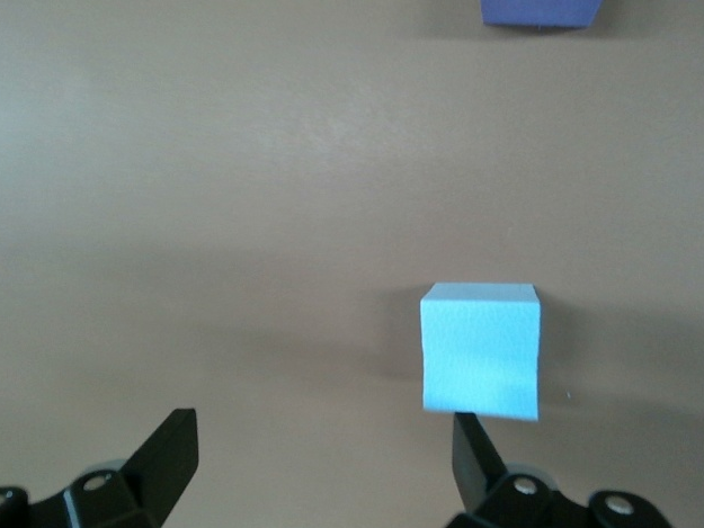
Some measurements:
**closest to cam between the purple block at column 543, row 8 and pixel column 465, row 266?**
The purple block at column 543, row 8.

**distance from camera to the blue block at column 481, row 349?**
8.6 inches.

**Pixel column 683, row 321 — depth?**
9.6 inches.

